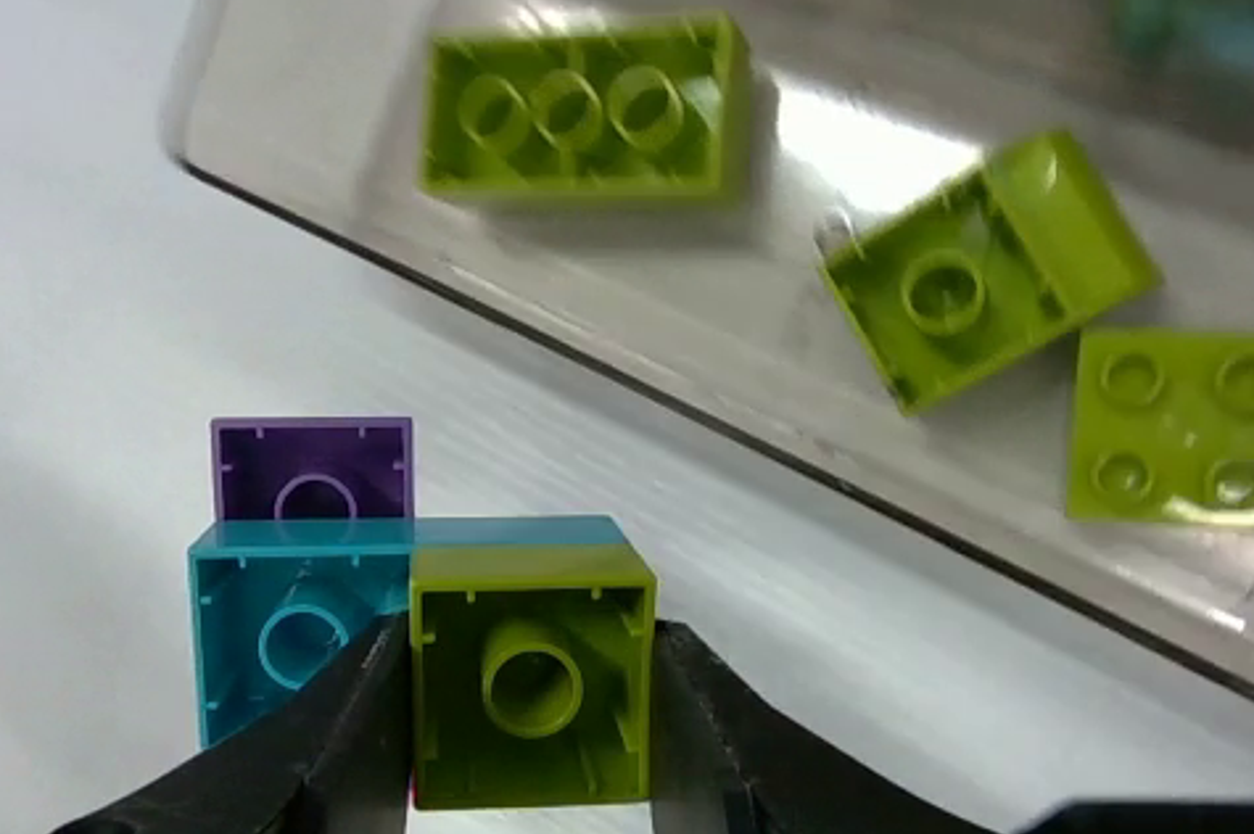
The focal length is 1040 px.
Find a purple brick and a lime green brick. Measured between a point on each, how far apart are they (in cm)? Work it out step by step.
Purple brick: at (283, 468), depth ≈ 16.9 cm
Lime green brick: at (1186, 420), depth ≈ 16.2 cm
Offset across the image ≈ 14.3 cm
Depth offset = 16.9 − 16.2 = 0.7 cm
Total distance = √(offset across the image² + depth offset²) = √(14.3² + 0.7²) = 14.3 cm
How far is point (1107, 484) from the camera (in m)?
0.17
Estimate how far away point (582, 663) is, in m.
0.14
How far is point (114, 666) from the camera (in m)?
0.29
